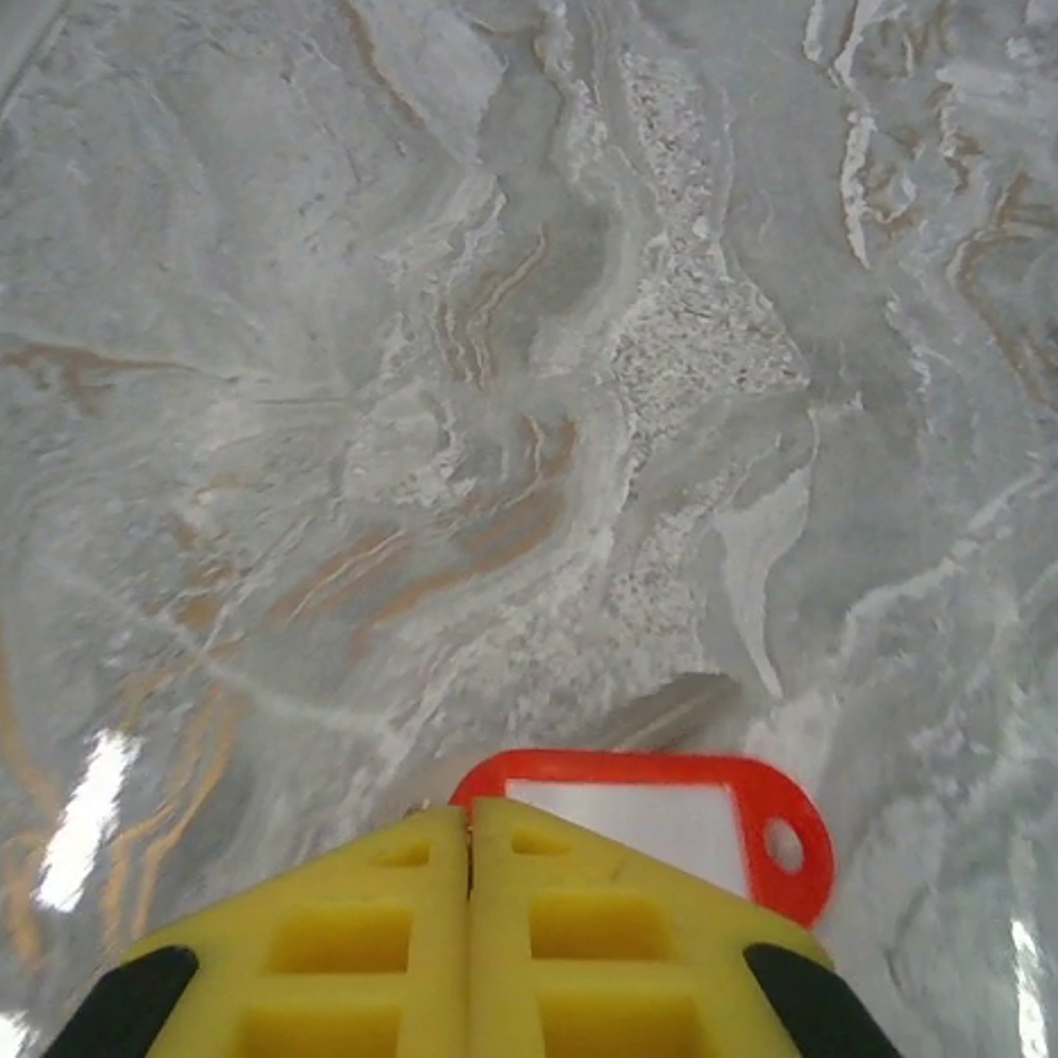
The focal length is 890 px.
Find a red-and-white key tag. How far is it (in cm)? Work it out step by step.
Pixel: (716, 818)
Endpoints: (513, 751), (831, 860)
Size in the image = sqrt((831 - 513)^2 + (860 - 751)^2) = 336 px
True size: about 4.3 cm
Distance = focal length * true size / size in the image = 890 * 4.3 / 336 = 11.4 cm
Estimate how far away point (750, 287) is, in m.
0.16
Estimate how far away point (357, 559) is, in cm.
13.4
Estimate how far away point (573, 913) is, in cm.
7.2
